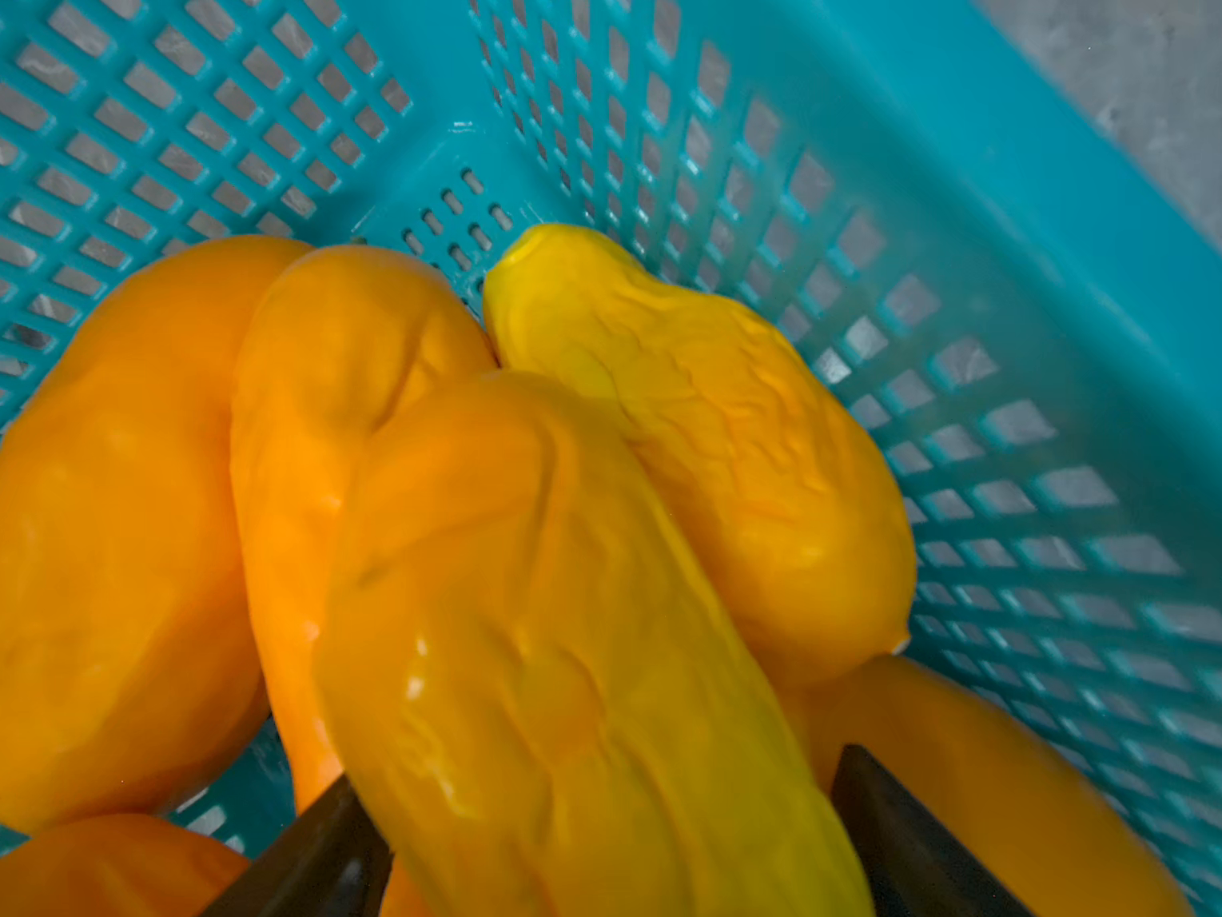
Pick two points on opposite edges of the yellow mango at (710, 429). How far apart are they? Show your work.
Real size ≈ 11.1 cm
Endpoints: (538, 226), (897, 649)
Size in pixels = √((897 − 538)² + (649 − 226)²) = 555 px
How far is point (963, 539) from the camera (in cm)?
10.3
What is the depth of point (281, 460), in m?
0.103
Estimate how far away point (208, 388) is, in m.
0.132
